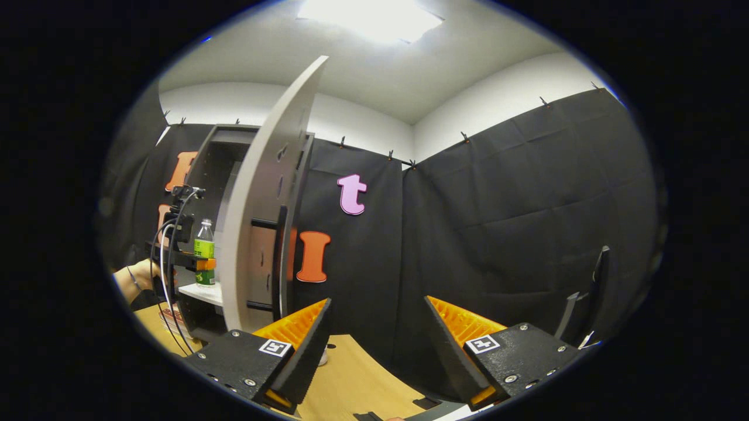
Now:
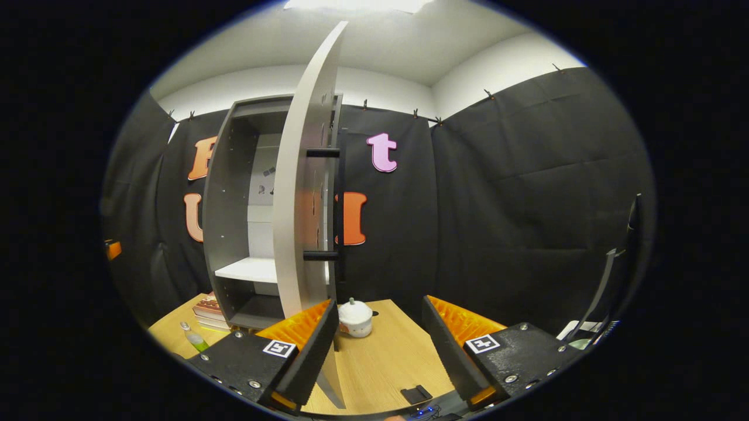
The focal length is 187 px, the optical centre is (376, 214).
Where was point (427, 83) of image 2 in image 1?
[409, 121]
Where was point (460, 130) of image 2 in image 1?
[432, 175]
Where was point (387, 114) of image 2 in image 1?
[362, 154]
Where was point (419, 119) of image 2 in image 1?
[393, 161]
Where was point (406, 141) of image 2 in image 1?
[377, 184]
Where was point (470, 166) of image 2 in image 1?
[436, 213]
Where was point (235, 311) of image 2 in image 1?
[196, 325]
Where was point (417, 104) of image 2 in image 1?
[395, 144]
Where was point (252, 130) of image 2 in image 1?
[228, 156]
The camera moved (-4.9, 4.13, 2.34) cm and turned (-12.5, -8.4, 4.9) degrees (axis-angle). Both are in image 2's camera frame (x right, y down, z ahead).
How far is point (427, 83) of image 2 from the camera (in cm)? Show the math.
Match in image 1: (409, 121)
Lens distortion: too large to triangulate
Estimated depth ~ 190.8 cm
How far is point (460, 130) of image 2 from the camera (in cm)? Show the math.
Match in image 1: (432, 175)
Lens distortion: too large to triangulate
Estimated depth ~ 107.6 cm
